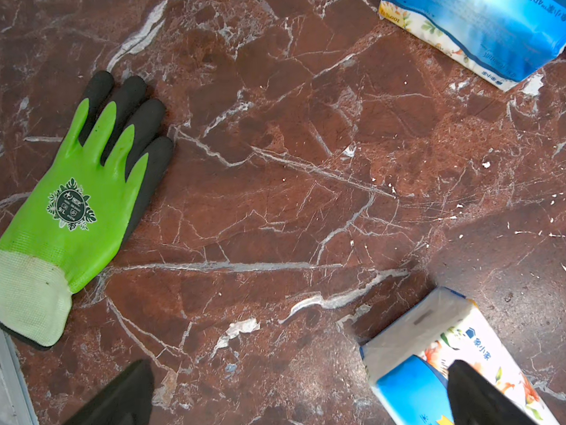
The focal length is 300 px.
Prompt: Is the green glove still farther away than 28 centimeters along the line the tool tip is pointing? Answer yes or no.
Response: No

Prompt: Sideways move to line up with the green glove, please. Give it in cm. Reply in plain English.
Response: That's 20.4 centimeters left.

